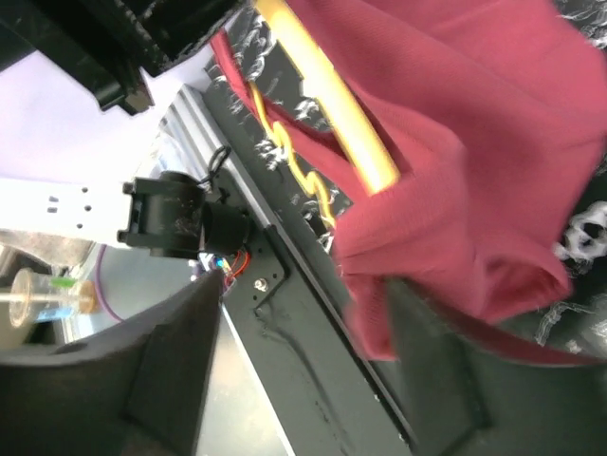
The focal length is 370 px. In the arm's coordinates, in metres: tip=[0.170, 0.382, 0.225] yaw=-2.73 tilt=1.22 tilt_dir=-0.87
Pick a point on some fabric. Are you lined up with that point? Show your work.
Fabric: pixel (527, 94)
Where the gripper would land, going straight down: (458, 302)
Offset right in the image ≈ 0.077 m
Offset up in the image ≈ 0.128 m
Image right, in the arm's axes = (cos(yaw), sin(yaw)) = (cos(-2.73), sin(-2.73)) = (-0.916, -0.400)
Image up, in the arm's axes = (-sin(yaw), cos(yaw)) = (0.400, -0.916)
Move = offset right · image right + offset up · image up = 0.077 · (-0.916, -0.400) + 0.128 · (0.400, -0.916) = (-0.019, -0.148) m
Goal = tip + move = (0.170, 0.382) + (-0.019, -0.148) = (0.151, 0.234) m
Distance to move = √((-0.019)² + (-0.148)²) = 0.149 m
Lined up (within 0.02 m)? 0.149 ≥ 0.02, so no
